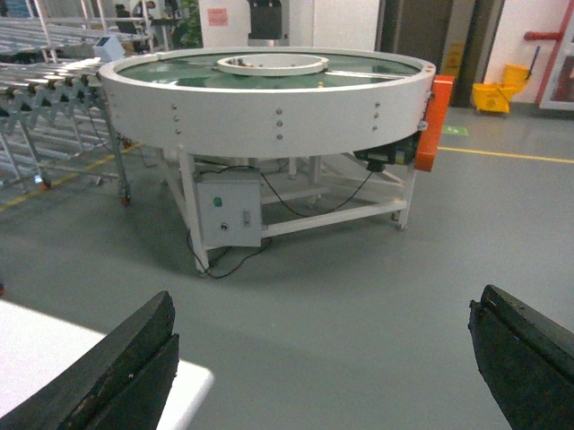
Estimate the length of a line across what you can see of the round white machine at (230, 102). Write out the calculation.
Actual size ≈ 137.3 cm
Edges: (108, 102), (426, 102)
Size in pixels = 426 - 108 = 318 px
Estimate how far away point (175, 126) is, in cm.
135.4
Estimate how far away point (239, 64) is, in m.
2.17
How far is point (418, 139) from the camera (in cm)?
170.8
